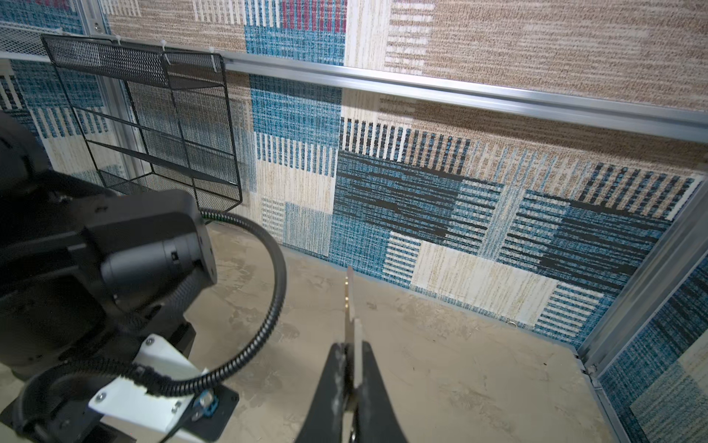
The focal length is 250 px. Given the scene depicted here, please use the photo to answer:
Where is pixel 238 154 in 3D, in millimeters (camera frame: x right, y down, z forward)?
(-278, -149, 620)

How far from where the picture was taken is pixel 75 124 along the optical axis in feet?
2.035

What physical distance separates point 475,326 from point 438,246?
157 mm

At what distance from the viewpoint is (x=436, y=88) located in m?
0.376

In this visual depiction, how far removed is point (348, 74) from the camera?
0.416m

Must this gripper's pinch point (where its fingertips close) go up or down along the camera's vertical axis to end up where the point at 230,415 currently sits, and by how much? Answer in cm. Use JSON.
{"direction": "down", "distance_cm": 9.5}

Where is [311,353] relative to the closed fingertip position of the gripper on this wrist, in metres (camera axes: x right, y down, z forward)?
(-0.062, 0.152, 0.306)

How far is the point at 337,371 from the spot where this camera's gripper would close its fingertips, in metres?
0.018

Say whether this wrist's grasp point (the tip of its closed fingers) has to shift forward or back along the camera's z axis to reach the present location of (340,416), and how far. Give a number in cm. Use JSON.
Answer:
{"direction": "back", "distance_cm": 3.1}

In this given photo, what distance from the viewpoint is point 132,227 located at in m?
0.152

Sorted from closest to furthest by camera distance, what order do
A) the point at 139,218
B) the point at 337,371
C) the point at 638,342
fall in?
the point at 337,371 < the point at 139,218 < the point at 638,342

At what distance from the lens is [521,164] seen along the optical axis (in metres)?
0.420

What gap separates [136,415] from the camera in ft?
0.569

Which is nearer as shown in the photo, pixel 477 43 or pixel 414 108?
pixel 477 43

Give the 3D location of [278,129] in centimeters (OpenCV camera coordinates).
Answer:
(-15.9, -18.5, 55.5)

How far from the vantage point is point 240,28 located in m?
0.490

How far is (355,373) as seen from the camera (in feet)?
0.243

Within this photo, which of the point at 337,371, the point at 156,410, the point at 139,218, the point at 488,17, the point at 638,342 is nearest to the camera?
the point at 337,371

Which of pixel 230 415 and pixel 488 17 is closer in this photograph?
pixel 230 415

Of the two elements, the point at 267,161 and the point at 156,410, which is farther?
the point at 267,161

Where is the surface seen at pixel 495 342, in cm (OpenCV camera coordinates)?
(26.7, 21.4, 45.9)

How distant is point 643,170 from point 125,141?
1134mm

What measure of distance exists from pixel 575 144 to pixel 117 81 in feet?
3.299

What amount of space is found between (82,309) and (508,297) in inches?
24.18

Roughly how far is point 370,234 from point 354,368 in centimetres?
49.7

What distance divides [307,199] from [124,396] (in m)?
0.453

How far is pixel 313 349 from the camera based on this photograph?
406 millimetres
